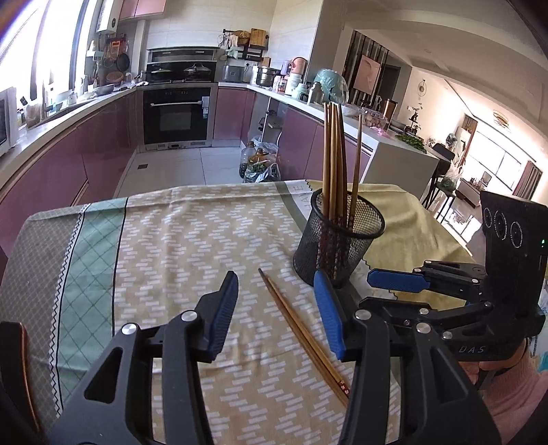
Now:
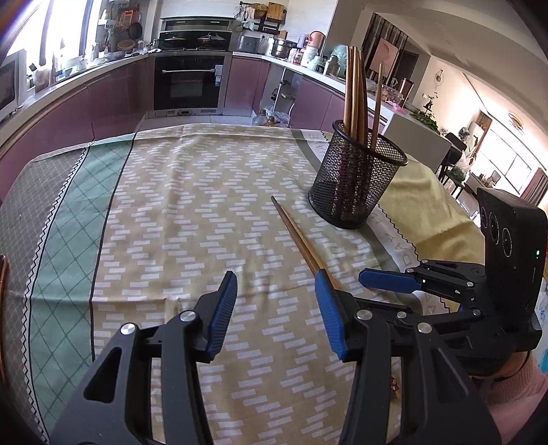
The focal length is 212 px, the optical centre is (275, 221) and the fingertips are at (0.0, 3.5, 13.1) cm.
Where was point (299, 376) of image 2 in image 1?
[289, 421]
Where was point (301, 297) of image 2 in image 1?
[288, 360]
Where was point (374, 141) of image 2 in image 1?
[353, 208]
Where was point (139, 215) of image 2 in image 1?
[142, 294]
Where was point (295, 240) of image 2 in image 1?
[281, 310]
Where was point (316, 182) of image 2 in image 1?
[300, 246]
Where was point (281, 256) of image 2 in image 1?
[270, 326]
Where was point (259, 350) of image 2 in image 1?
[255, 404]
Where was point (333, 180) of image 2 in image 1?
[316, 242]
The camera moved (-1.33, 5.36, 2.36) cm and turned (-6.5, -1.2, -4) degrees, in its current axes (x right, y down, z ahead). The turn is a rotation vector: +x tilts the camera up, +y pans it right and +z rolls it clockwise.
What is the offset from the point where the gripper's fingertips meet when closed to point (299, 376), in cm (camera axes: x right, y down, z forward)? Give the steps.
Same point in image 1: (289, 421)
Lens distortion: too large to triangulate
Depth by eye ≈ 11.6 cm
Right of the camera ≈ 1.7 cm
Down from the camera ≈ 10.7 cm
Offset = (right, down, depth) - fingertips = (1.7, 10.7, 11.6) - (0.0, 3.5, 13.1) = (1.7, 7.2, -1.5) cm
Between the fingers? no
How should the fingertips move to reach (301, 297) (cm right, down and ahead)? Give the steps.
Same point in image 1: (288, 360)
Lens distortion: too large to triangulate
Depth by eye ≈ 16.1 cm
Right of the camera ≈ 2.1 cm
Down from the camera ≈ 6.1 cm
Offset = (right, down, depth) - fingertips = (2.1, 6.1, 16.1) - (0.0, 3.5, 13.1) = (2.1, 2.6, 3.0) cm
Between the fingers? no
